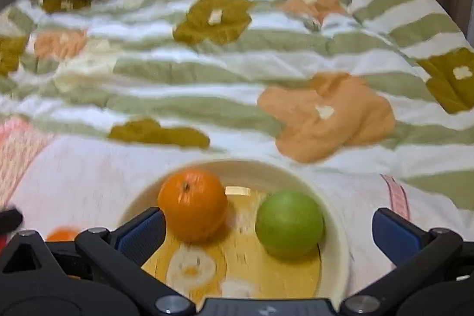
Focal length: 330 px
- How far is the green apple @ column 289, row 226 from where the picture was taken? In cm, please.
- 23.2 cm.
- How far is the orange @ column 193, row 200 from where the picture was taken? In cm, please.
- 25.0 cm.
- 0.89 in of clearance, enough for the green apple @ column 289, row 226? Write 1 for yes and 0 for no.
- 0
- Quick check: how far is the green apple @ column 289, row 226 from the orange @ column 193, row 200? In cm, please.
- Roughly 7.9 cm.
